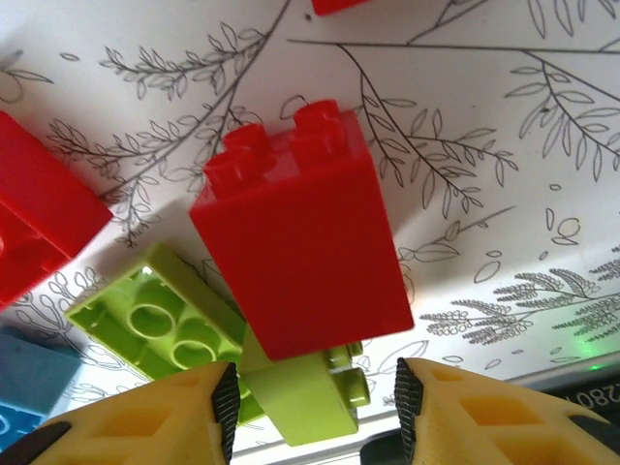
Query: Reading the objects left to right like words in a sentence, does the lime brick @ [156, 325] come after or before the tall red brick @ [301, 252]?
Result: Before
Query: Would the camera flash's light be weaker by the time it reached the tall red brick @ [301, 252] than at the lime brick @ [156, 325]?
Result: No
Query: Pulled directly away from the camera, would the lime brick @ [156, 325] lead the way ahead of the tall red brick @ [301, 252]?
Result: Yes
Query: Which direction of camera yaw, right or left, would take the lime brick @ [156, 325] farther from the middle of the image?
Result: Right
